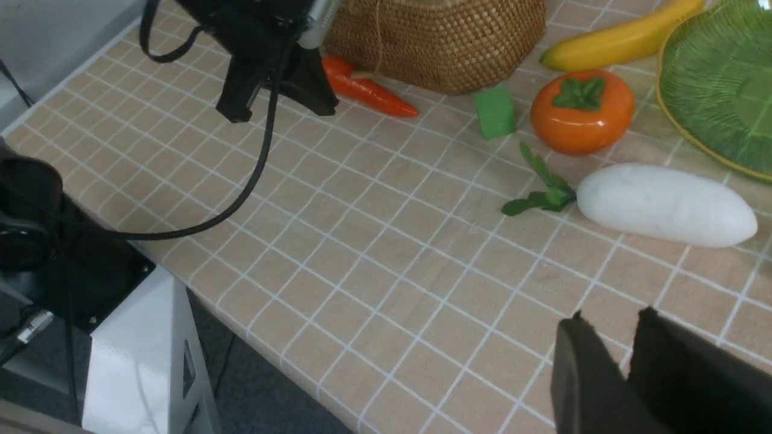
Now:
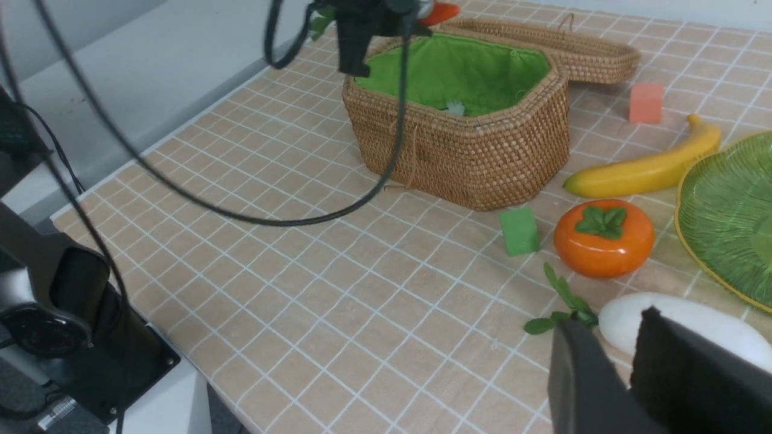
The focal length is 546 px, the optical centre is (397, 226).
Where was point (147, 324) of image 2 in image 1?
[117, 234]
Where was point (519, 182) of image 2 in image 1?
[493, 59]
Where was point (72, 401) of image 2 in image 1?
[49, 314]
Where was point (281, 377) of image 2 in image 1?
[260, 275]
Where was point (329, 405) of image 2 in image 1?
[310, 300]
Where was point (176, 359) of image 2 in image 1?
[151, 266]
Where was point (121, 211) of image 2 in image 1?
[75, 122]
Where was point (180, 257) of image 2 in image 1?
[142, 164]
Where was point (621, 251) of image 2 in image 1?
[600, 123]
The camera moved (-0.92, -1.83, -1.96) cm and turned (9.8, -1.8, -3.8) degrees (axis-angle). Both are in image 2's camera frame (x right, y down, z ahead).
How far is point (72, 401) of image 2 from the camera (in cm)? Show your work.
Match in image 1: (49, 314)
Lens distortion: small
Corrected for the turn = (49, 314) rotated by (-9.8, 1.8, 3.8) degrees = (51, 387)
Disparity in x = 51 - 72 = -21 px
Pixels from centre = 51 - 397 = -346 px
Depth = (focal length · move right - pixels from centre · move ahead) / disparity = (546 · (-0.92) - (-346) · (-1.96)) / (-21) = (-502.32 - 678.16) / (-21) = -1180.48 / (-21) = 56.2 cm
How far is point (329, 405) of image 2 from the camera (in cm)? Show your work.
Match in image 1: (310, 300)
Lens distortion: small
Corrected for the turn = (310, 300) rotated by (-9.8, 1.8, 3.8) degrees = (317, 392)
Disparity in y = 392 - 405 = -13 px
Pixels from centre = 392 - 226 = 166 px
Depth = (focal length · move down - pixels from centre · move ahead) / disparity = (546 · (-1.83) - 166 · (-1.96)) / (-13) = (-999.18 - (-325.36)) / (-13) = -673.82 / (-13) = 51.8 cm
